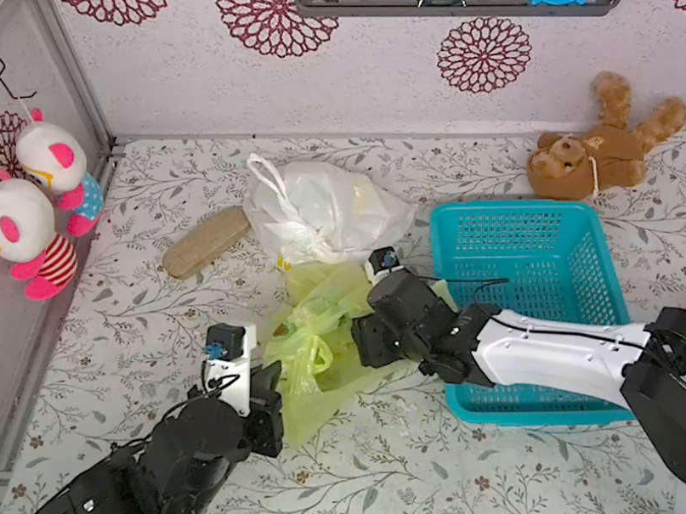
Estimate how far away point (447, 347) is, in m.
0.663
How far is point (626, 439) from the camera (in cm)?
87.2
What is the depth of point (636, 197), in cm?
114.8
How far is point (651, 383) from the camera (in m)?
0.481
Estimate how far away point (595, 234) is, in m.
0.971
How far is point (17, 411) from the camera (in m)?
0.934
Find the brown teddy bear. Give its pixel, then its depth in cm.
(564, 169), 107.5 cm
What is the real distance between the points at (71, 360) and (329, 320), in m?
0.443
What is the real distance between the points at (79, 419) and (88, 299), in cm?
20.1
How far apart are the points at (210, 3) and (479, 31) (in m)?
0.462
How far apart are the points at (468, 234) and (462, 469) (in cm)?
41.1
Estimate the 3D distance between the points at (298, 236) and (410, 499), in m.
0.401
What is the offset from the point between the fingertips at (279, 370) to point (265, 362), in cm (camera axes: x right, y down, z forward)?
-1.2, -1.6, -2.3
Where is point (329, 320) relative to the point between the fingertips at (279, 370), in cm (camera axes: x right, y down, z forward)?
5.7, -5.5, 2.4
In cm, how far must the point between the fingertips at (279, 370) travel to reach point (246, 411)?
10.5
